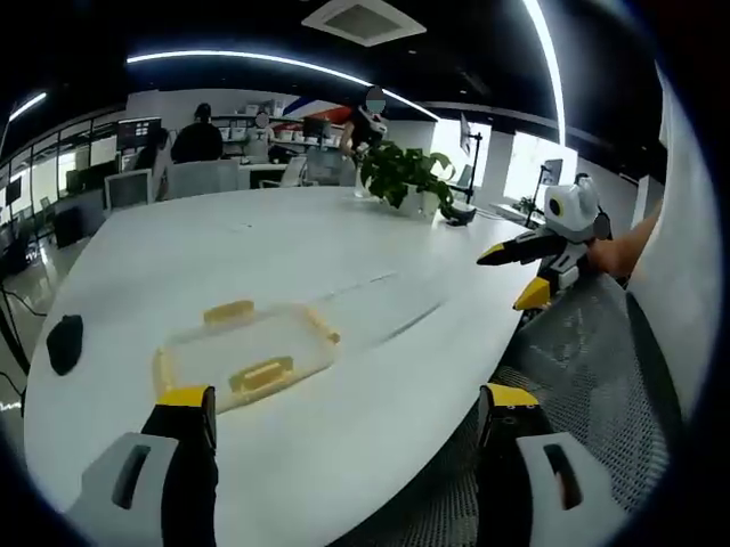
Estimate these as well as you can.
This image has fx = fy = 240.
Depth-wise, of the spot at <526, 301> and the spot at <378, 321>, the nearer is the spot at <526, 301>.
Along the camera's viewing axis, the spot at <373, 475> is 131 mm out.
Along the camera's viewing axis, the spot at <232, 233> is 501 mm out.
Relative to the camera, the spot at <397, 329> sits at a depth of 293 mm.
As the crow flies, the spot at <378, 321> to the spot at <505, 351> is 185 mm.
The range from the camera to the spot at <341, 365> is 229 mm.
The z-distance from the camera to the spot at <505, 351> is 277 mm.
